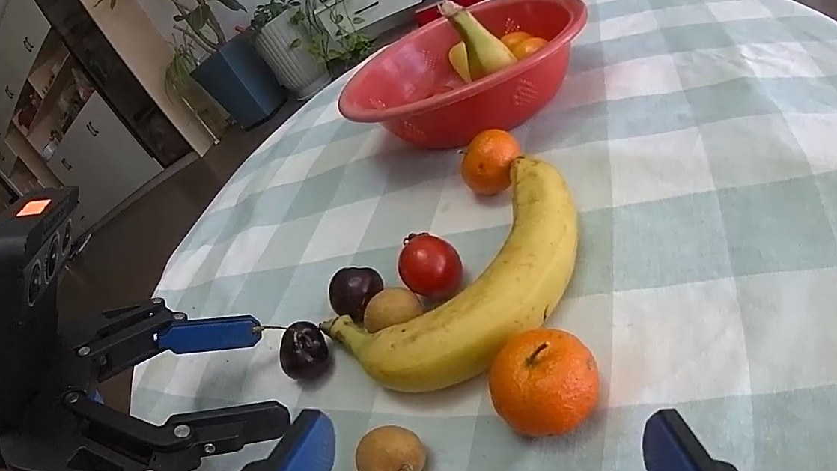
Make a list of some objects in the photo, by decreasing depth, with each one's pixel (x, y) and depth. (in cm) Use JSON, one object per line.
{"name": "yellow banana", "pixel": [486, 55], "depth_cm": 24.0}
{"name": "red cherry tomato", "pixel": [429, 266], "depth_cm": 21.1}
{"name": "small brown round fruit", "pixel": [391, 306], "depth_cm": 20.7}
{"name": "yellow banana", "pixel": [457, 341], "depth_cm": 17.5}

